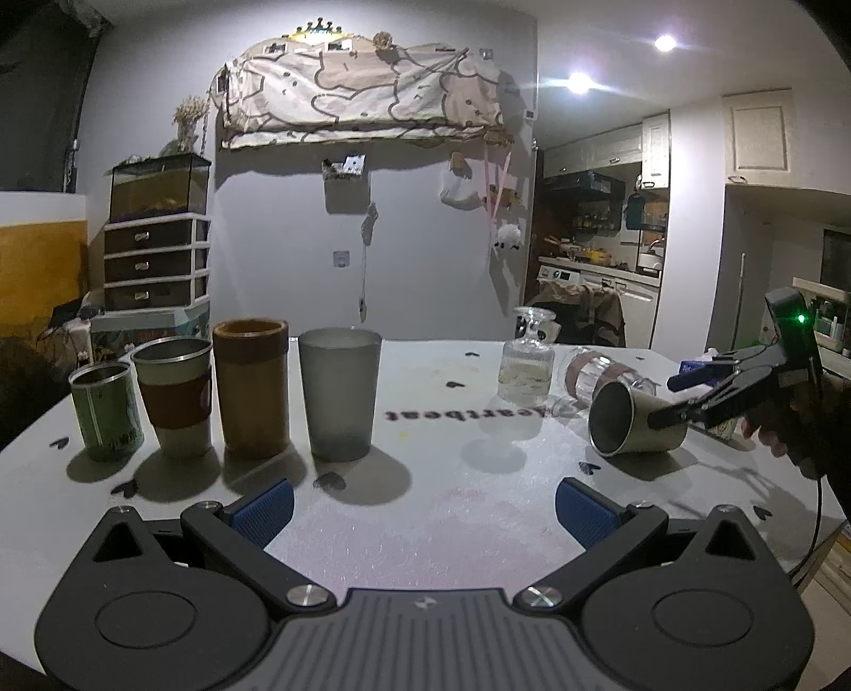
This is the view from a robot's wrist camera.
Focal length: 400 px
100 millimeters: is the frosted grey tumbler located at column 338, row 361 wider than that? Answer yes or no.
Answer:
no
Between the frosted grey tumbler located at column 338, row 361 and the brown-sleeved cup located at column 249, row 348, how far is it in millimetres? Roughly is fine.
Answer:
77
Measure the frosted grey tumbler located at column 338, row 361 for me, longest side. I need it in millimetres. Roughly is fine.
Answer:
125
Let me know the depth of the metal cup located at column 101, row 389. I need it in millimetres. Roughly is fine.
Answer:
278
What's the camera depth reading for the brown-sleeved cup located at column 249, row 348 in millimetres? Roughly is fine.
Answer:
309
